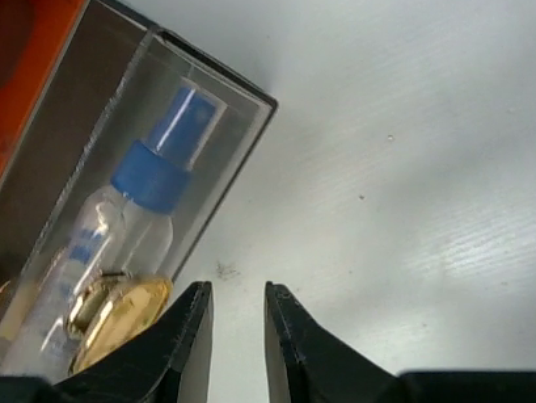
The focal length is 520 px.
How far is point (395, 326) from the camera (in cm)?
30.0
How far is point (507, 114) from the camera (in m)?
0.279
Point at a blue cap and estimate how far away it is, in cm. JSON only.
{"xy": [152, 175], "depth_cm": 15.5}
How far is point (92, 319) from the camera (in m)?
0.148
